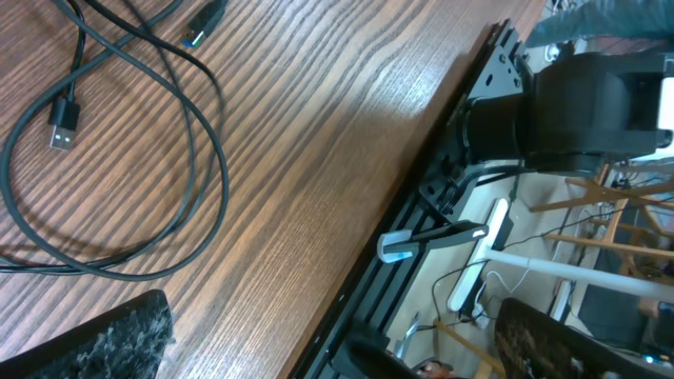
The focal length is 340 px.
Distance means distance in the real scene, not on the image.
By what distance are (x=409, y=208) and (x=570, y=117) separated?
0.147m

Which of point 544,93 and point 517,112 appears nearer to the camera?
point 544,93

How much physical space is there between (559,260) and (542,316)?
242.0cm

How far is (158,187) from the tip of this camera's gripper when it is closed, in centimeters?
18.3

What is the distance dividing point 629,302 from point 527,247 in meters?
0.577

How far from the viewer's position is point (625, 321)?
1819mm

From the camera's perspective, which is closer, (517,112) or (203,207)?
(203,207)

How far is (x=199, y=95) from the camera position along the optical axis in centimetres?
23.9

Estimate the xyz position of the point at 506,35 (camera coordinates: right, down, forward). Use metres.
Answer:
(0.198, -0.183, 0.399)

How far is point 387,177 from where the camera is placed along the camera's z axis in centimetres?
33.3

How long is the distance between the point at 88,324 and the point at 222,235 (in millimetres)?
187

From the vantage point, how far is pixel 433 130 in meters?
0.362

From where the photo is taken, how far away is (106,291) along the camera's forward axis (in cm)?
21.6

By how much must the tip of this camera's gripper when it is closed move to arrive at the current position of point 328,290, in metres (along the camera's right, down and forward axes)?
(-0.008, 0.055, 0.210)

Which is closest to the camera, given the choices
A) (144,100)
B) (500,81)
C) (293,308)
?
(144,100)

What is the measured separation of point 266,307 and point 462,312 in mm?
1567

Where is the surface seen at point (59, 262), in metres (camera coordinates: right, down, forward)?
(-0.168, 0.044, 0.204)

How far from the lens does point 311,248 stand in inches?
11.55

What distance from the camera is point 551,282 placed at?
1934mm

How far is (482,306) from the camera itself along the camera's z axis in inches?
65.48

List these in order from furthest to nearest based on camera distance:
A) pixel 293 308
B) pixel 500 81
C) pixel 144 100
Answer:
pixel 500 81 > pixel 293 308 > pixel 144 100

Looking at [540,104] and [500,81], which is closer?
[540,104]

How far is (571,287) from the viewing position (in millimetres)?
1762

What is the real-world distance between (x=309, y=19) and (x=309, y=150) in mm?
107

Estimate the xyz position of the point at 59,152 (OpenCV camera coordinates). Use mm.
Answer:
(-165, -23, 200)

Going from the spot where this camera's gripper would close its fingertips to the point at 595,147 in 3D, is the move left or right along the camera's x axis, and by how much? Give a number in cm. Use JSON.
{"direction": "right", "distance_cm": 18.1}

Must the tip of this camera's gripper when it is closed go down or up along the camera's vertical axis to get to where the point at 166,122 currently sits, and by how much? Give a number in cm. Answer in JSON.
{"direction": "up", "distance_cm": 8.0}
